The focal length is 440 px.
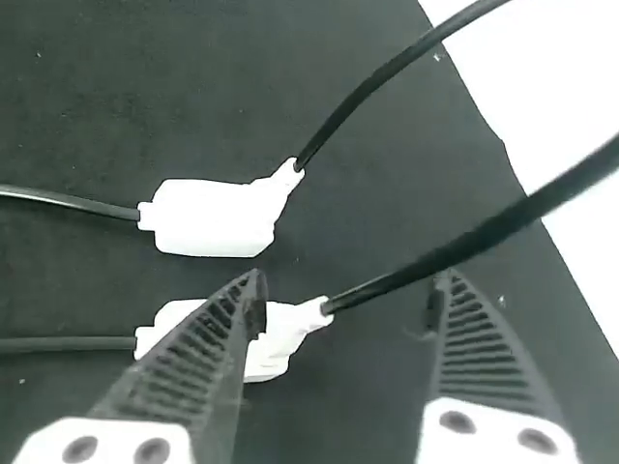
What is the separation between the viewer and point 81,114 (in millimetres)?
194

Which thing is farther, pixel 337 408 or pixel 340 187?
pixel 340 187

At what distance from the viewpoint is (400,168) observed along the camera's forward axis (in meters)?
0.311

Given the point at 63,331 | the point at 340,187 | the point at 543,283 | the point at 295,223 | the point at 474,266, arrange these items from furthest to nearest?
the point at 543,283 → the point at 474,266 → the point at 340,187 → the point at 295,223 → the point at 63,331

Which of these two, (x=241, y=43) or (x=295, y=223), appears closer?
(x=295, y=223)

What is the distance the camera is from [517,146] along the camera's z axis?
0.433 m

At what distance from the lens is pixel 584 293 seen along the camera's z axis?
38.2 cm

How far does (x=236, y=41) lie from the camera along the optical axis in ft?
0.898

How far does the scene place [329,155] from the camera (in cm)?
27.5

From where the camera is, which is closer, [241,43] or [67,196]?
[67,196]

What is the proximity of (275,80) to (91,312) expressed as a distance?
179 millimetres

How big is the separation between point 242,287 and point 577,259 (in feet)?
1.282

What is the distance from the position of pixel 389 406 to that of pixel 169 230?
13.6 cm

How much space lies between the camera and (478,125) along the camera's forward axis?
40.9 centimetres

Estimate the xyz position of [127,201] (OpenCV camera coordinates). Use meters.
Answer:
(-0.076, -0.010, 0.189)

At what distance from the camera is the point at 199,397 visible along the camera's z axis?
0.085 metres

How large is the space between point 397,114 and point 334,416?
0.229 metres

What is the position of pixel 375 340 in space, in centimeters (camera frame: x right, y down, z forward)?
(3.8, 6.1, 23.1)

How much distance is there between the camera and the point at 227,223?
0.183 m

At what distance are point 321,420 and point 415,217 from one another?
152 mm

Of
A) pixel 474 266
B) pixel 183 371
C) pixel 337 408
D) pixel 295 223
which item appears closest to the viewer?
pixel 183 371

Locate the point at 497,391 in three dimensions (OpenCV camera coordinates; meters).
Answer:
(0.036, 0.031, 0.083)

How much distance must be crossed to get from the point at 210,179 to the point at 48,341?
0.330ft
